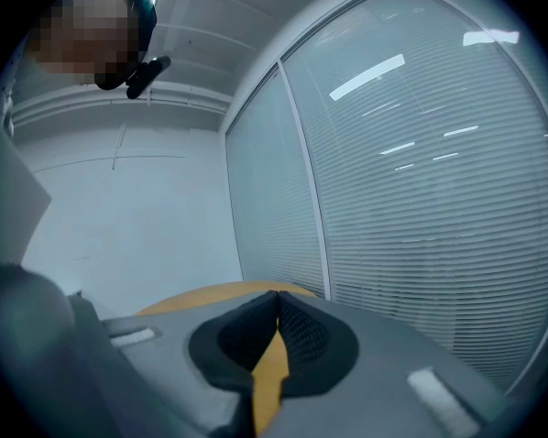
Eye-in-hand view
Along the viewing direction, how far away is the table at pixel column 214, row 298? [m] 0.70 metres from the camera.
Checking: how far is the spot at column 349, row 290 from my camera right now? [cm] Around 54 centimetres.
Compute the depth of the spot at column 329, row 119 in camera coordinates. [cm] 57 centimetres, roughly.
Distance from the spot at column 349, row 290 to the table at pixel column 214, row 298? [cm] They're about 72 centimetres apart.
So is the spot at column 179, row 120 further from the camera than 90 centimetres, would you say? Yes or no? yes
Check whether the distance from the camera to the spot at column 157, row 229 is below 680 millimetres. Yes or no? no
